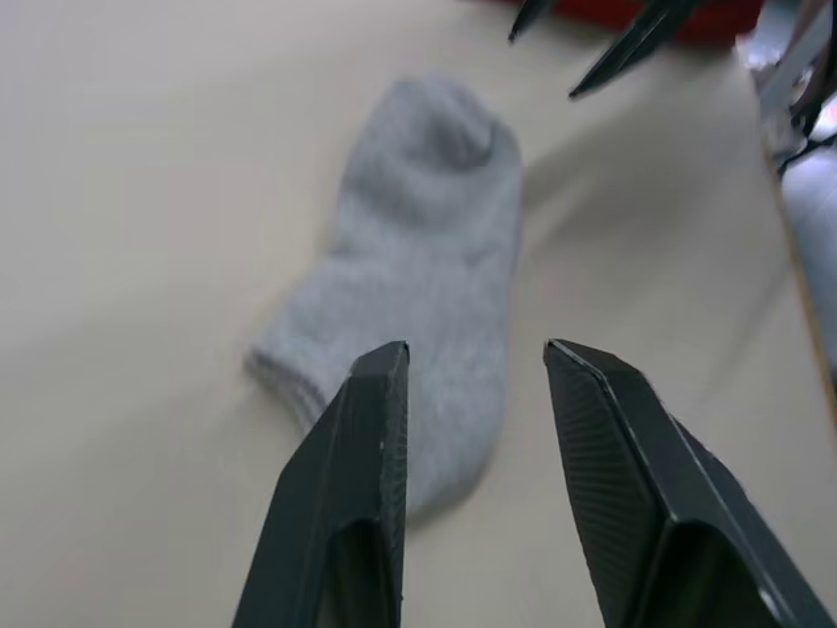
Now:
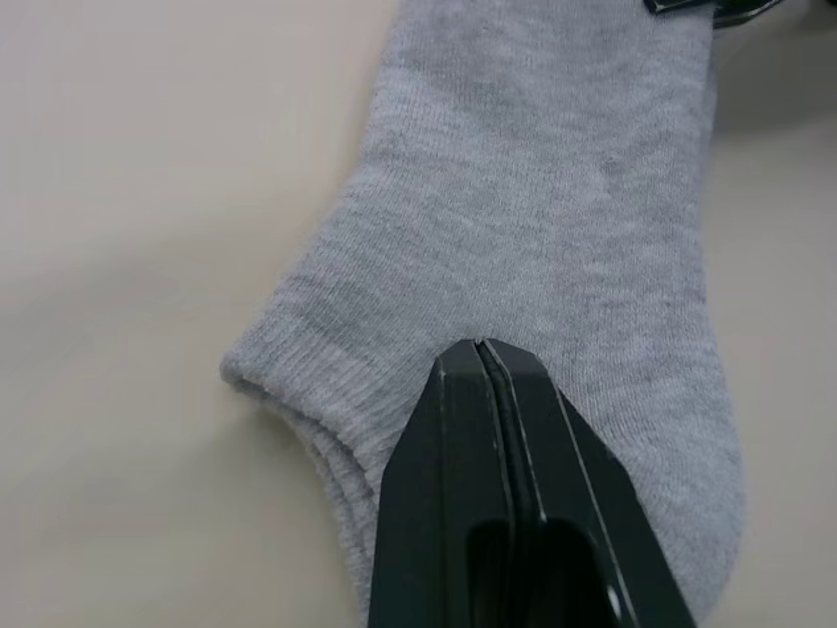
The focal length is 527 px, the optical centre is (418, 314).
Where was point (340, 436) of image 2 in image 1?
moved
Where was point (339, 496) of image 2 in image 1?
moved
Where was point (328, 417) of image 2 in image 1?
moved
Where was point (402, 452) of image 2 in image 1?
on the gripper
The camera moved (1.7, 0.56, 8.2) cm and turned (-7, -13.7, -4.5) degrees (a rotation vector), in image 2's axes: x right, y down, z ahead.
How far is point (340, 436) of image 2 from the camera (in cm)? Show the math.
Match in image 1: it moved, so can't triangulate
Depth: about 8.2 cm
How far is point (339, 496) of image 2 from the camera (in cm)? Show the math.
Match in image 1: it moved, so can't triangulate
Depth: about 8.3 cm
